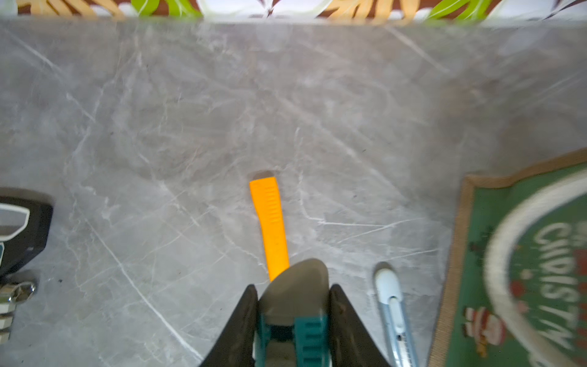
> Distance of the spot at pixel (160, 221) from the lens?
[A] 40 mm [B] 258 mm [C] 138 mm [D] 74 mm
B
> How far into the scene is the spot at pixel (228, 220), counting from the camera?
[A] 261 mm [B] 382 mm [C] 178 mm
A
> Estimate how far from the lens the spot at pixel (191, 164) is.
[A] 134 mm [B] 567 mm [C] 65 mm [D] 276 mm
D
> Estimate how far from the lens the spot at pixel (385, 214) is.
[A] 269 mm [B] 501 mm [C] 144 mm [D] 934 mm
A
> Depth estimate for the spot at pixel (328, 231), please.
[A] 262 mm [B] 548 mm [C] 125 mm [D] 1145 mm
A
